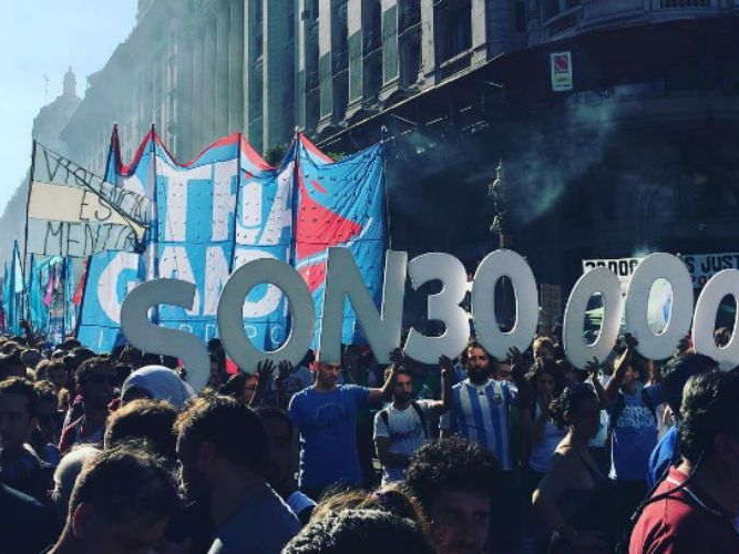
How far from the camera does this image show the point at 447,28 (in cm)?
2770

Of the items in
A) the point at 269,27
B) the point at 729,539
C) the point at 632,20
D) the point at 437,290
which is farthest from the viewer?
the point at 269,27

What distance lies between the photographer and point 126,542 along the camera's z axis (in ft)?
9.15

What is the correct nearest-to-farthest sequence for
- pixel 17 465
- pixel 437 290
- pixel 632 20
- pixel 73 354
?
pixel 17 465
pixel 73 354
pixel 632 20
pixel 437 290

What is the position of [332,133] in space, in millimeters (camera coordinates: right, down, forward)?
(-1251, -4909, 34369)

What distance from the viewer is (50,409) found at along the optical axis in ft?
21.1

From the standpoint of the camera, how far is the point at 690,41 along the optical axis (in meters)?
20.0

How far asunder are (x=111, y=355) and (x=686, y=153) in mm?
13534

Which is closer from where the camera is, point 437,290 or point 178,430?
point 178,430

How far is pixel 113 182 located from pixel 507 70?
10705 millimetres

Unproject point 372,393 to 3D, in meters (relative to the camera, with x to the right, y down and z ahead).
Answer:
(0.02, 0.87, 7.45)

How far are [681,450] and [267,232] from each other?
30.0ft

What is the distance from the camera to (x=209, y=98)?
2065 inches

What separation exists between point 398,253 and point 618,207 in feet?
45.6

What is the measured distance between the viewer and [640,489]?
5.47 metres

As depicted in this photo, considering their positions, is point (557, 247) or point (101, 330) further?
point (557, 247)

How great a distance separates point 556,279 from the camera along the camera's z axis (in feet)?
73.4

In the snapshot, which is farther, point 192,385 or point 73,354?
point 73,354

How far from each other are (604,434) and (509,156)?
15208 mm

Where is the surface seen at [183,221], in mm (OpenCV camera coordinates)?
(-2317, -697, 12496)

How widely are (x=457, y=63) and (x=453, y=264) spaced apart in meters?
19.6

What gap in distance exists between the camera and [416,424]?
7553 millimetres

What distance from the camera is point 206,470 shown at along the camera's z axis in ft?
11.4
